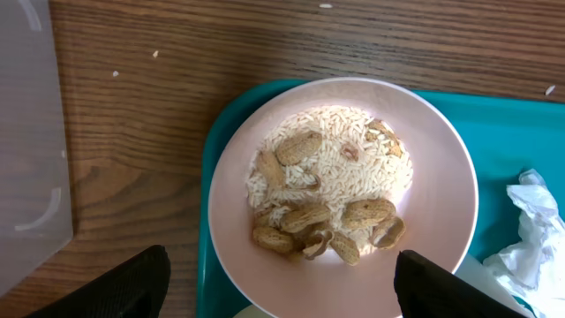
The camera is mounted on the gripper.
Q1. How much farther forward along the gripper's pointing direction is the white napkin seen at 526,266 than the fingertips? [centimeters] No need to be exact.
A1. 4 centimeters

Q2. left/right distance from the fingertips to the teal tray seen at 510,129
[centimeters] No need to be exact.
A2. right 13 centimeters

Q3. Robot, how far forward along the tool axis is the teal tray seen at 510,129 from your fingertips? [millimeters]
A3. 85 millimeters

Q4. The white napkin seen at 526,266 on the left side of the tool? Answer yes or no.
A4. no

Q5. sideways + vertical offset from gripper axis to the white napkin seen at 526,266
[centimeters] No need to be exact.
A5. right 13 centimeters, down 5 centimeters

